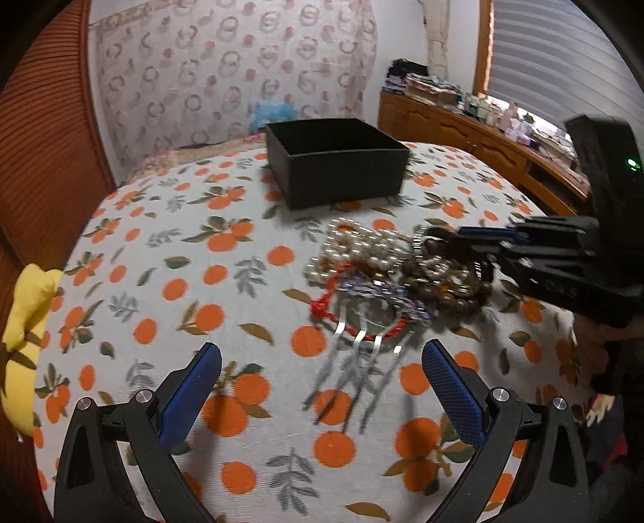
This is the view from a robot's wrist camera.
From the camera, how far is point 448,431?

Around 10.7 cm.

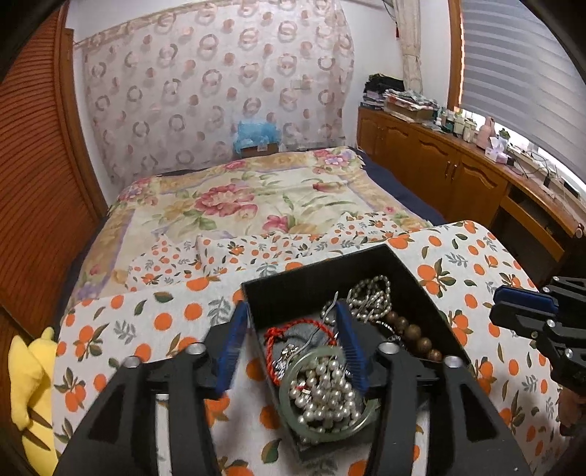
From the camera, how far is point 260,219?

Around 79.9 cm.

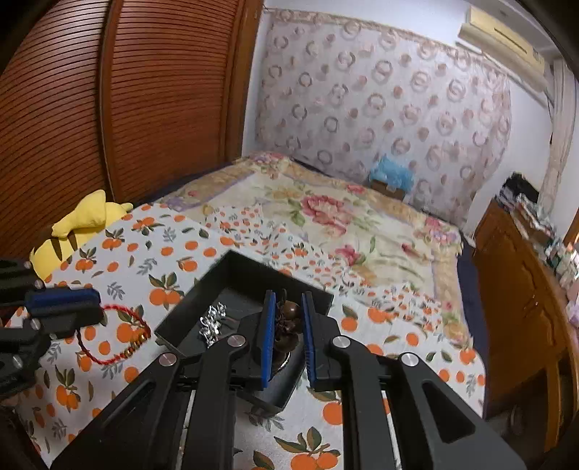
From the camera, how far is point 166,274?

Around 27.5 cm.

